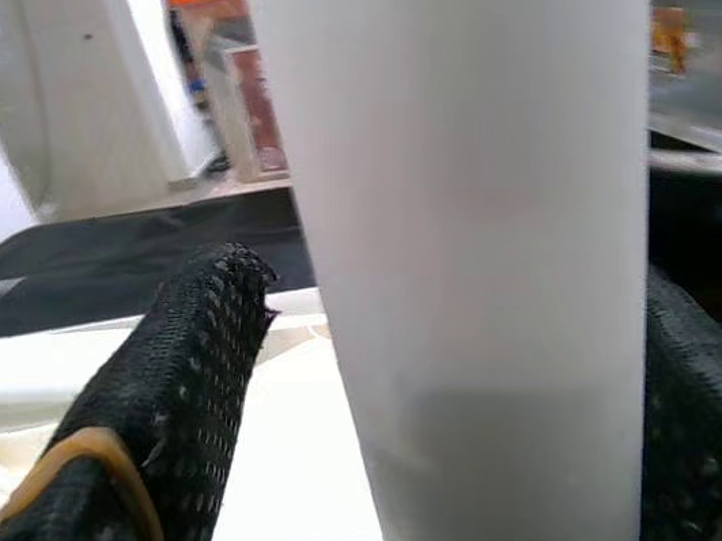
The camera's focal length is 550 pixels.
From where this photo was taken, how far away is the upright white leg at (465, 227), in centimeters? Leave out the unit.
5.5

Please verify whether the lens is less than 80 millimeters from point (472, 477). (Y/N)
Y

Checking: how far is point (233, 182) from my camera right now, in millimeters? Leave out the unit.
823

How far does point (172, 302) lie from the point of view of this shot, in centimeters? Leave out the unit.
7.3

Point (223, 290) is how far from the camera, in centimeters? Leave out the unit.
7.9

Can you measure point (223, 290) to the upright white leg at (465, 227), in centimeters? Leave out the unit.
3.9

